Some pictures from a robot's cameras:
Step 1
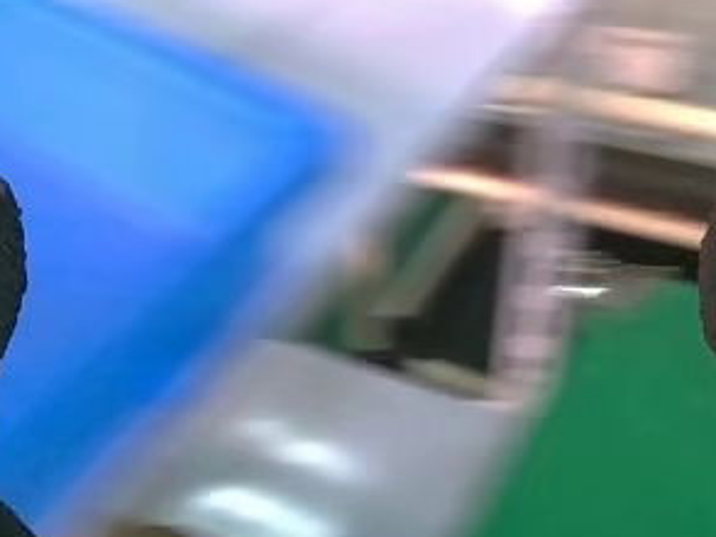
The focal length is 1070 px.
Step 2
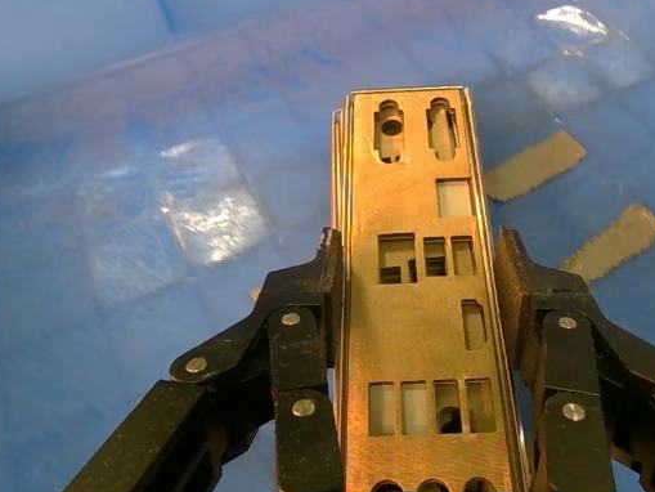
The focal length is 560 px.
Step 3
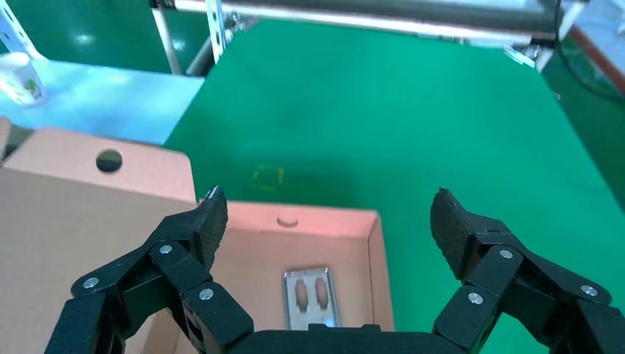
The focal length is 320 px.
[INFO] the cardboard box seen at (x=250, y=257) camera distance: 0.32 metres
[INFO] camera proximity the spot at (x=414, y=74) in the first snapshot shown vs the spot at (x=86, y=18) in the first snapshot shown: the spot at (x=86, y=18) in the first snapshot shown
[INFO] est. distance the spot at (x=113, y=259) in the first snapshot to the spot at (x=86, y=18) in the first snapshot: 0.09 metres
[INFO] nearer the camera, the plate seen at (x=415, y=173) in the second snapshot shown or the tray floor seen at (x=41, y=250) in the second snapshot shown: the plate
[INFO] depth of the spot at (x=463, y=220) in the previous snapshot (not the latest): 0.17 metres
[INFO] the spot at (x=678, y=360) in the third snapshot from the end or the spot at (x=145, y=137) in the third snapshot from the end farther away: the spot at (x=678, y=360) in the third snapshot from the end
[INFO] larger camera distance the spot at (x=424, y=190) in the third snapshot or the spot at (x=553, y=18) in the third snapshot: the spot at (x=553, y=18) in the third snapshot
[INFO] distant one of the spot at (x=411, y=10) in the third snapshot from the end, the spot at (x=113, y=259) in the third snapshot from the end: the spot at (x=411, y=10) in the third snapshot from the end
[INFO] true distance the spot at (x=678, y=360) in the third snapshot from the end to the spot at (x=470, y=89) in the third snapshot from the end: 0.34 metres
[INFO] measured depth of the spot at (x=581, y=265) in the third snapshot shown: 0.34 metres
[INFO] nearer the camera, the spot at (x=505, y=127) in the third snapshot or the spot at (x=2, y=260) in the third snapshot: the spot at (x=2, y=260) in the third snapshot
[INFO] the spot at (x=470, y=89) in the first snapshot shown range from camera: 0.48 metres
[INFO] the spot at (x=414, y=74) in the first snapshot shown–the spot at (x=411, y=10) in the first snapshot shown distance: 0.07 metres
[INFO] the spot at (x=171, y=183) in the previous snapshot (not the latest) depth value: 0.24 metres
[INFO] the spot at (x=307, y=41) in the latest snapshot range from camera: 0.60 metres
